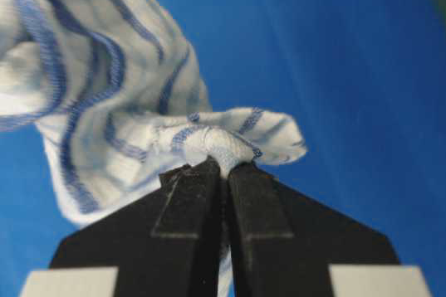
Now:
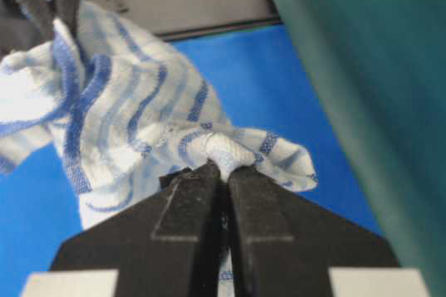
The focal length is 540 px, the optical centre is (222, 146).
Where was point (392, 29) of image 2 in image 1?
out of view
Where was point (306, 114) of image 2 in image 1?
out of view
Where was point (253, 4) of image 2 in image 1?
out of view
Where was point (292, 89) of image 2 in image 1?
out of view
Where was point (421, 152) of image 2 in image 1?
out of view
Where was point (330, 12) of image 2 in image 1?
out of view
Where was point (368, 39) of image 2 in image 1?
out of view
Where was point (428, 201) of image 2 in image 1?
out of view
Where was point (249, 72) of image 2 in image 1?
out of view
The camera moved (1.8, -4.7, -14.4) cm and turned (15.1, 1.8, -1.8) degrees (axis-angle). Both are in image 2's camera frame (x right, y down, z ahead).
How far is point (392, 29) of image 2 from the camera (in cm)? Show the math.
Same point in image 1: out of view, so can't triangulate
Depth: about 57.4 cm
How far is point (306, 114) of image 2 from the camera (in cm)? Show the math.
Same point in image 1: out of view, so can't triangulate
Depth: about 67.7 cm
